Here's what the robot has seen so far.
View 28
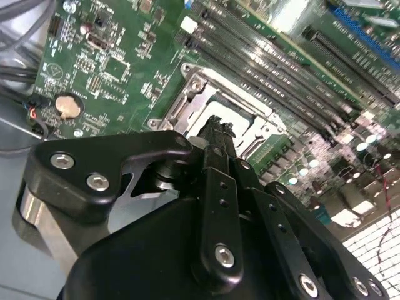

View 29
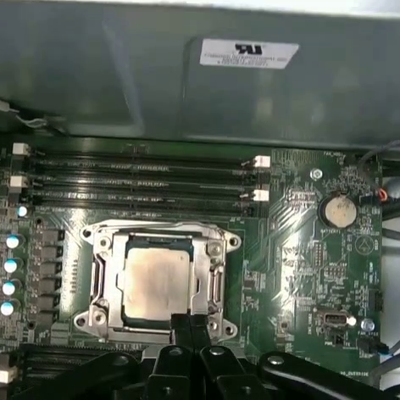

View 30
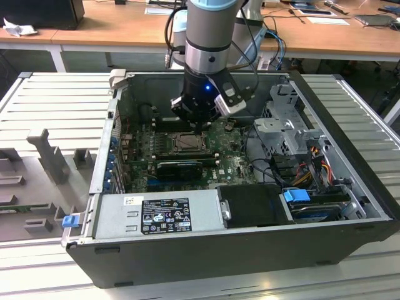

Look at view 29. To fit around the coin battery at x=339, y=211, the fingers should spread 2.3 cm.
